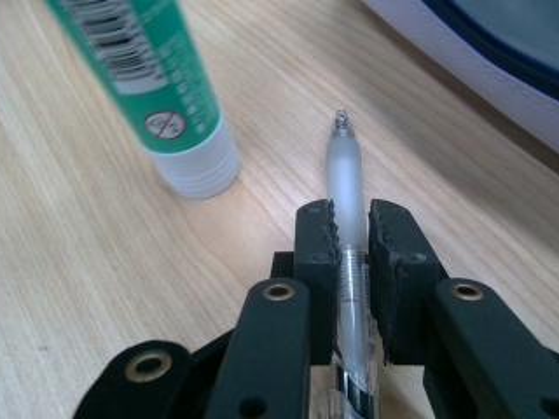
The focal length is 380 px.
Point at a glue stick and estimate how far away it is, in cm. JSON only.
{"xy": [154, 96], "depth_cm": 8.8}
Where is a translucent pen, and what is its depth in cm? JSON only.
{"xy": [346, 187], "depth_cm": 9.9}
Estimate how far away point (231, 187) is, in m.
0.129
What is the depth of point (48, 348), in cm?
10.7
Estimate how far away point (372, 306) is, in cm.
8.7
